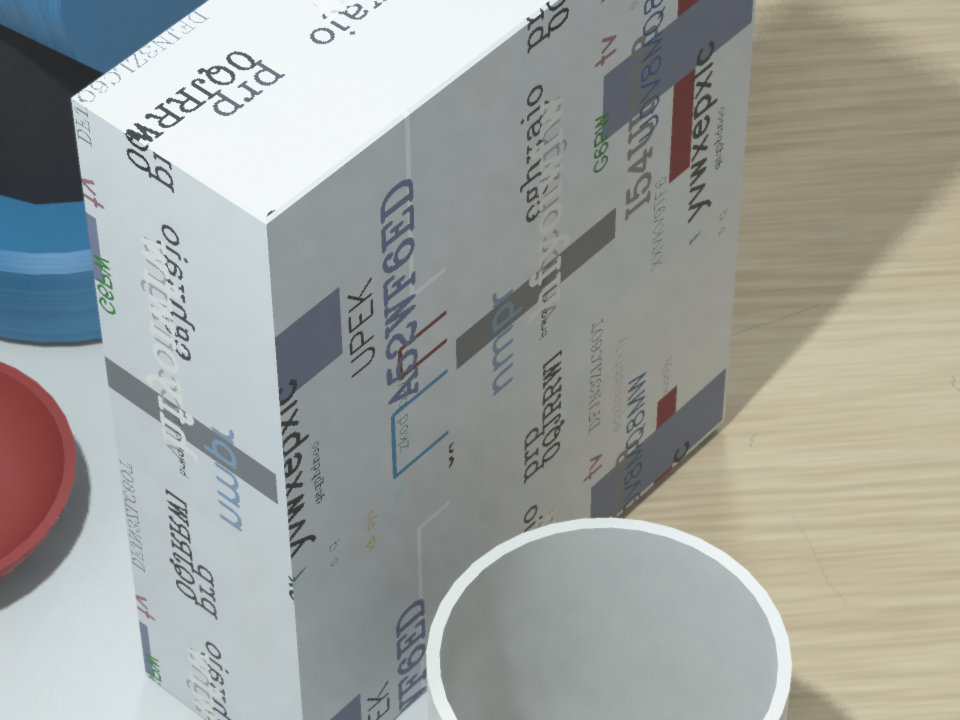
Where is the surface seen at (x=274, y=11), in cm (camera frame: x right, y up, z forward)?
(-4.4, 7.5, 71.8)

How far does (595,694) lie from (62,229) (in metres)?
0.204

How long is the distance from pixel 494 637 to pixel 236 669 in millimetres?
66

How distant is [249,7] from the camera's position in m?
0.719

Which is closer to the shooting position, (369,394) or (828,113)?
(369,394)

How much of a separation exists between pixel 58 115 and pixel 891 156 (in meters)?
0.250

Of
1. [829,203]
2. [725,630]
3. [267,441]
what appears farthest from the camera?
[829,203]

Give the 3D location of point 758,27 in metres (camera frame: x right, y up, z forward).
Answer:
(0.085, 0.102, 1.018)

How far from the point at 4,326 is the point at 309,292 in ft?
0.779

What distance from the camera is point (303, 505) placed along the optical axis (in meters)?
0.746

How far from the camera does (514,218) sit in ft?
2.478

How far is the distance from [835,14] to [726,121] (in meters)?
0.219

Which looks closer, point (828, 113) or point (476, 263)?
point (476, 263)

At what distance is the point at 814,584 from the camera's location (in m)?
0.871

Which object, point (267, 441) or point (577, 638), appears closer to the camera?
point (267, 441)

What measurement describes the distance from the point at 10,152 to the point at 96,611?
13.1cm

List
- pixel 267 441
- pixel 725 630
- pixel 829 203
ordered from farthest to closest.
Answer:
pixel 829 203 → pixel 725 630 → pixel 267 441

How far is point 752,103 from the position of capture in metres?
0.995

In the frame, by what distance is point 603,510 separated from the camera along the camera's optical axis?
873 millimetres

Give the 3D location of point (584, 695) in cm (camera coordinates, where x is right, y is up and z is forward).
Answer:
(2.6, -8.3, 82.1)

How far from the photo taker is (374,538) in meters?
0.781

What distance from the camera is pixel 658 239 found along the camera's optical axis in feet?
2.683

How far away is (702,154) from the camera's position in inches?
32.02
